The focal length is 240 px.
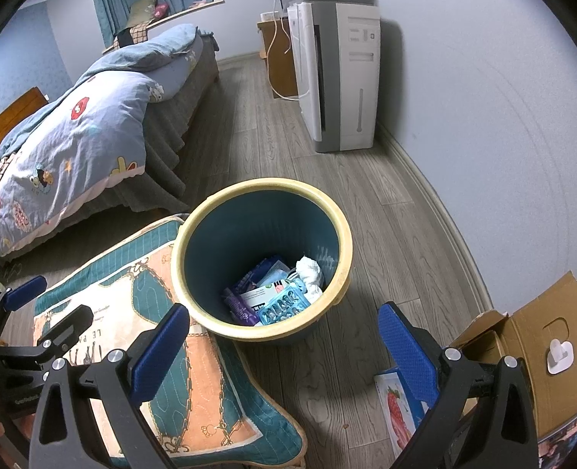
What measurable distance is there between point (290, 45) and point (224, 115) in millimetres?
547

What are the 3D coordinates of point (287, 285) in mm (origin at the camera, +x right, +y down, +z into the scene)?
(-1, 89, 409)

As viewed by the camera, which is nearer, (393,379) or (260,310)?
(393,379)

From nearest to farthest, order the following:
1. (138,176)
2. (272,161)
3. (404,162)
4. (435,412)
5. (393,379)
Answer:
1. (435,412)
2. (393,379)
3. (138,176)
4. (404,162)
5. (272,161)

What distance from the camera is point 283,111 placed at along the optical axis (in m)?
1.120

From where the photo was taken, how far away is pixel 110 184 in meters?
0.451

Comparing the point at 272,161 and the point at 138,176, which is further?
the point at 272,161

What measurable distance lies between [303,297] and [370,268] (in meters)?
0.249

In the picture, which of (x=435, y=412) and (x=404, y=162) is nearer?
(x=435, y=412)

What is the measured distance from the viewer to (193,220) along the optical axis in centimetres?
35.4

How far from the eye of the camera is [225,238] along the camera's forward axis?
425mm

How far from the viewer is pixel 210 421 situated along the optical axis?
20.5cm

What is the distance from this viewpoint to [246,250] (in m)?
0.483

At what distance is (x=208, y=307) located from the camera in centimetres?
33.4

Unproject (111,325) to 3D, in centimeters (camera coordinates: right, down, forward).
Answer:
(-29.9, 15.2, 29.2)

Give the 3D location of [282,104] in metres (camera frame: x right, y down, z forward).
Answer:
(-0.031, -0.725, 1.174)

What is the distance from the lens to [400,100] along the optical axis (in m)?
0.623

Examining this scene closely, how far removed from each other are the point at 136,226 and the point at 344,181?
76.6 cm

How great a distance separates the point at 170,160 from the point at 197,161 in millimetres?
256

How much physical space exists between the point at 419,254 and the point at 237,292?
0.477 metres

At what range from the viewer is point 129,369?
0.056 m

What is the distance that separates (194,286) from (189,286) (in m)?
0.017

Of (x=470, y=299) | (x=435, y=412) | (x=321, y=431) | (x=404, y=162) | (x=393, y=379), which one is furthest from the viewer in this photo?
(x=404, y=162)
